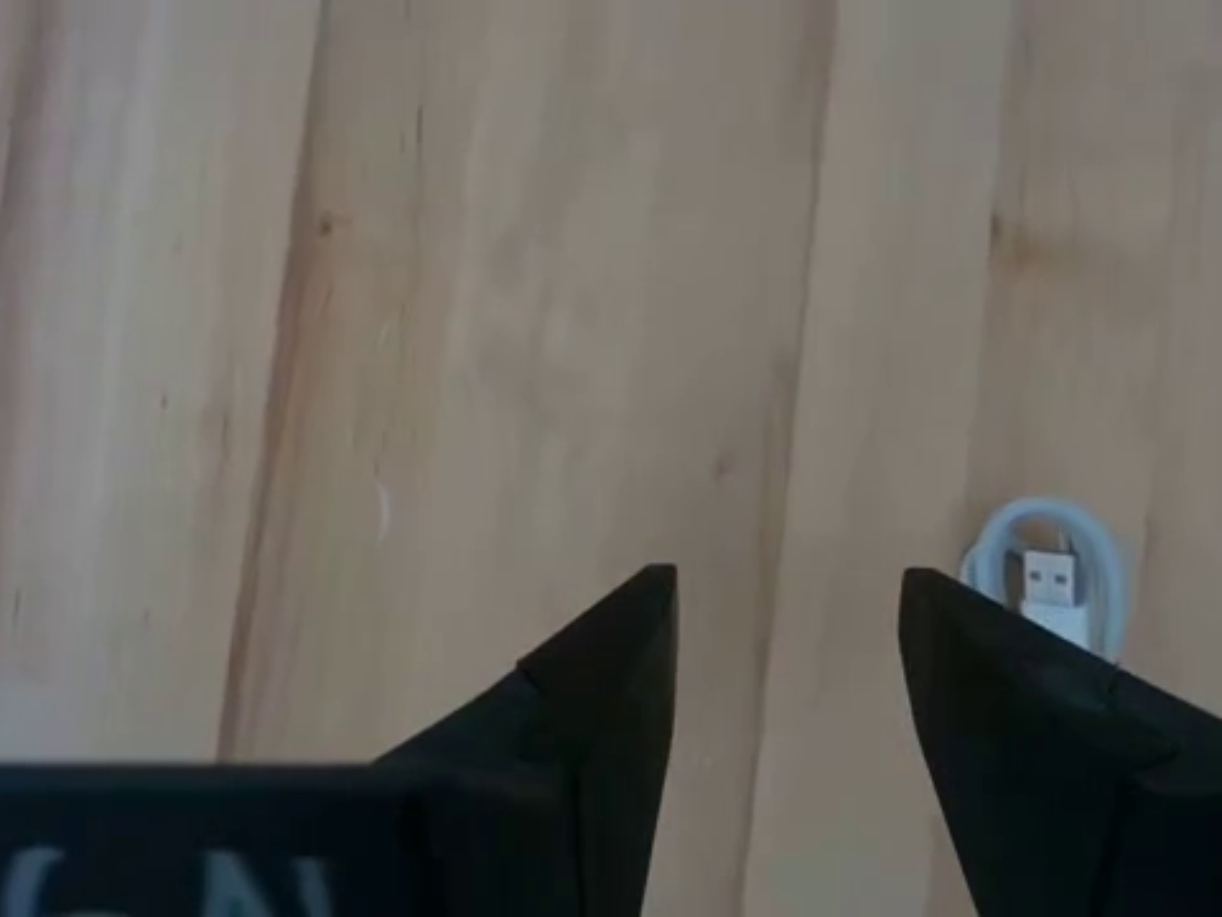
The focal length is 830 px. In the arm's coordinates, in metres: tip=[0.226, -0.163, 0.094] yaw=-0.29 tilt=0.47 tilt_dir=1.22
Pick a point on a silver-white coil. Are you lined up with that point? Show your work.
Silver-white coil: at (1050, 584)
Where the gripper would land: (750, 590)
Error right in the picture ≈ 0.073 m
Error up in the picture ≈ 0.002 m
Picture right, in the arm's axes = (cos(yaw), sin(yaw)) = (cos(-0.29), sin(-0.29)) = (0.958, -0.286)
Picture up, in the arm's axes = (-sin(yaw), cos(yaw)) = (0.286, 0.958)
Move = error right * picture right + error up * picture up = 0.073 * (0.958, -0.286) + 0.002 * (0.286, 0.958) = (0.071, -0.019) m
Goal = tip + move = (0.226, -0.163) + (0.071, -0.019) = (0.297, -0.182) m
Distance to move = sqrt(0.071^2 + (-0.019)^2) = 0.073 m
Lined up (within 0.02 m)? 0.073 >= 0.02, so no
